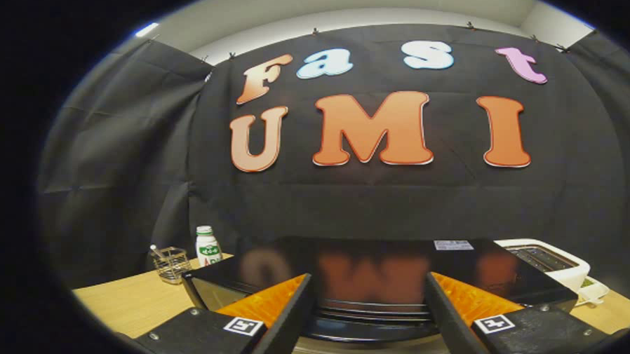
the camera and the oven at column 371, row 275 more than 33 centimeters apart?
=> no
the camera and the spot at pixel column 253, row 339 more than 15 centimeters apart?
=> no
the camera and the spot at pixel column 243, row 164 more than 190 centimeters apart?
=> no
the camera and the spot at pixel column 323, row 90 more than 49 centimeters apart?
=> yes
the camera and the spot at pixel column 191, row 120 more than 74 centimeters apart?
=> yes
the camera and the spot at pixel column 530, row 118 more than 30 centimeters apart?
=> yes
